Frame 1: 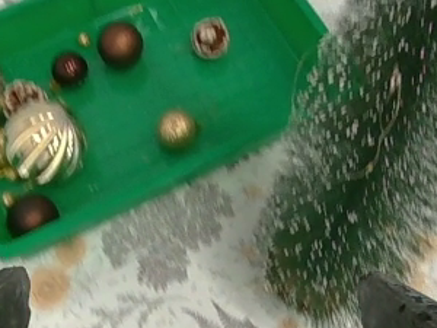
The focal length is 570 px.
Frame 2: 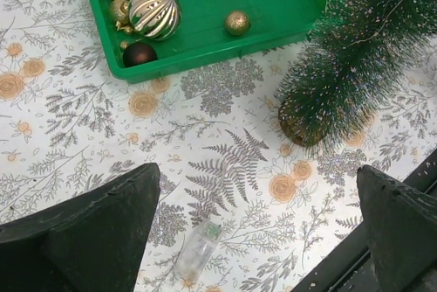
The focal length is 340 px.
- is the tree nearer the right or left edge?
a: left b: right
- b
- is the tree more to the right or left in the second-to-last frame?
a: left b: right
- b
